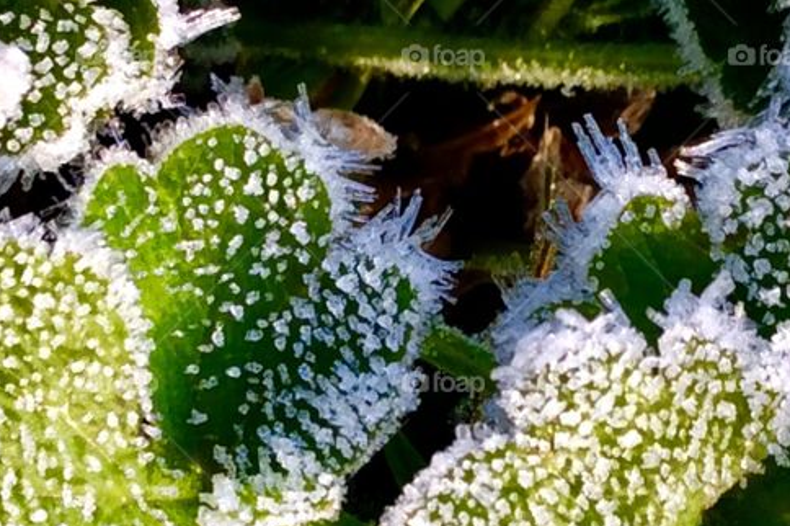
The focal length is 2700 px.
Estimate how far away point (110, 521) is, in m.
0.174
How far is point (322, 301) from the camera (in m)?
0.177
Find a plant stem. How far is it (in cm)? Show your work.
Position in the image: (459, 57)
Endpoints: (209, 41), (686, 71)
Size in pixels = √((686 − 209)² + (71 − 41)²) = 478 px
True size ≈ 3.5 cm
Depth = focal length × true size / size in pixels = 2700 × 3.5 / 478 = 19.8 cm
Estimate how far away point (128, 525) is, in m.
0.175
